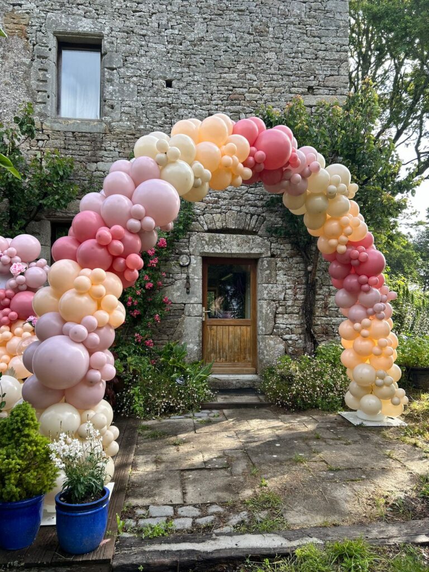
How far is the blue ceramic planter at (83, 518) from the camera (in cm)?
201.4
